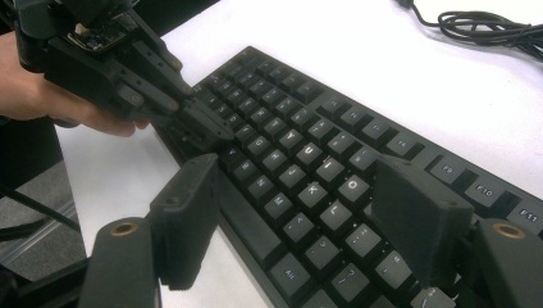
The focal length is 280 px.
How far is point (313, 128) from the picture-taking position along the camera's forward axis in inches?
7.59

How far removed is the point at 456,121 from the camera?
19.1 centimetres

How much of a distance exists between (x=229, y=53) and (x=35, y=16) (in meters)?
0.20

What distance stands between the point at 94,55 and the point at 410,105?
0.708ft

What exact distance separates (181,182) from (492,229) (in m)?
0.08

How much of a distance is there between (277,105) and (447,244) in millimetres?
165

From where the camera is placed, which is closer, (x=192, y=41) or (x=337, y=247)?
(x=337, y=247)

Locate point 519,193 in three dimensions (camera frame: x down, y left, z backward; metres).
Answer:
(0.019, -0.119, -0.133)

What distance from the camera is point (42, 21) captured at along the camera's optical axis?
0.15 meters

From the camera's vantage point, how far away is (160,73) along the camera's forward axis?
194 mm

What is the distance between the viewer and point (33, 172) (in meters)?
1.14

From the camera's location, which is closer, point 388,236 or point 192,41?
point 388,236

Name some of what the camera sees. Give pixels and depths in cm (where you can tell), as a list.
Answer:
- cable [487, 25]
- keyboard [307, 109]: 20.6 cm

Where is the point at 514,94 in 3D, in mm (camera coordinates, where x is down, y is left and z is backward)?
(-41, -168, -191)

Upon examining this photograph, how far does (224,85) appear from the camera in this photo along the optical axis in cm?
25.6

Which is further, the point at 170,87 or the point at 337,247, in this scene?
the point at 170,87

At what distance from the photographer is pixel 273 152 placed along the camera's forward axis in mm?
191

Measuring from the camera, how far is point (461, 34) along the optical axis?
0.23 metres
